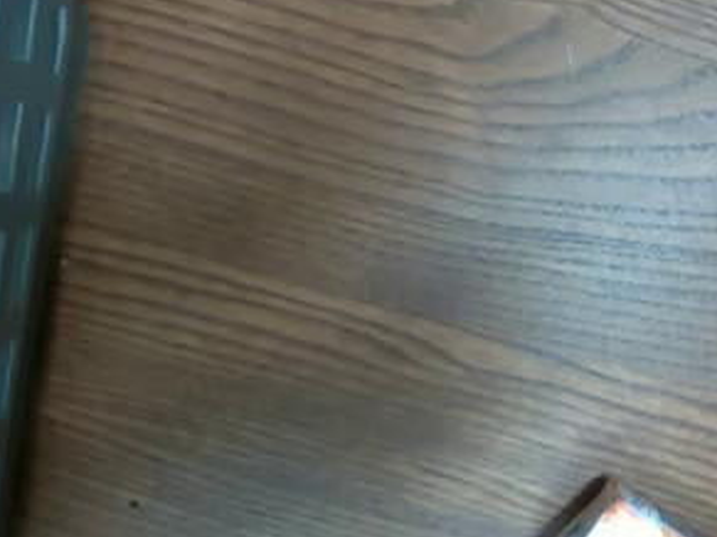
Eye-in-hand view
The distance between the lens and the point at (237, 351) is 31.2 centimeters.
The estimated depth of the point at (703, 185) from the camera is 28.9 centimeters.
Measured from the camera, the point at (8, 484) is 30.7 centimeters away.
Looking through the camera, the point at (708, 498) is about 29.6 centimeters away.
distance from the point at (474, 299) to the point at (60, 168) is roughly 15.4 centimeters
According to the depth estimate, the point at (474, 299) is 30.2 centimeters from the camera.
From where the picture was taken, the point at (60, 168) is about 30.2 centimeters away.
